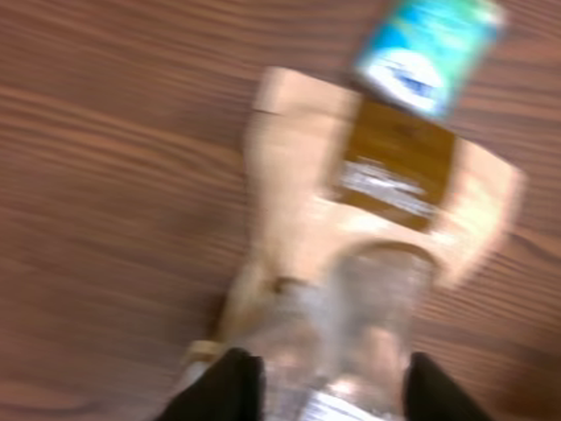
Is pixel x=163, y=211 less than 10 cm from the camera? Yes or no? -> No.
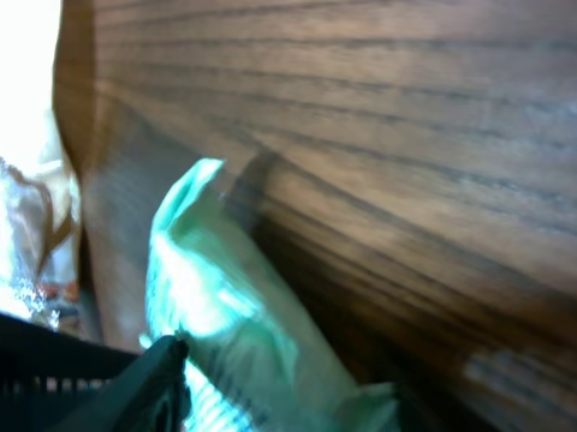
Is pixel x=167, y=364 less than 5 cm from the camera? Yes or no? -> No.
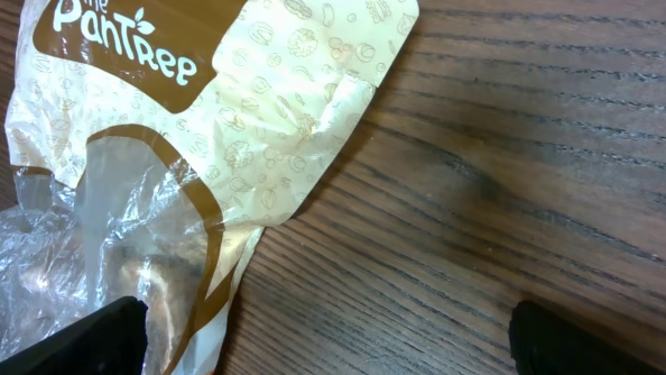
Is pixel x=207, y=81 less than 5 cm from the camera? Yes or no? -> No.
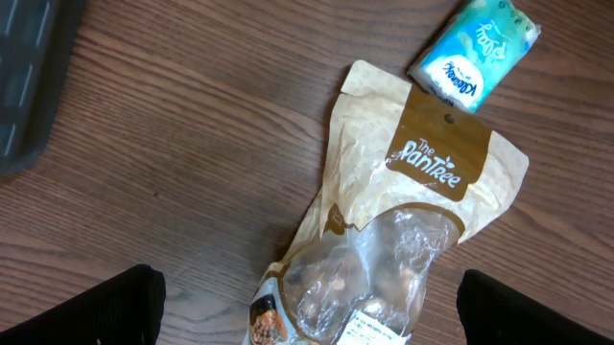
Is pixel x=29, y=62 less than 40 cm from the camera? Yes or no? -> Yes.
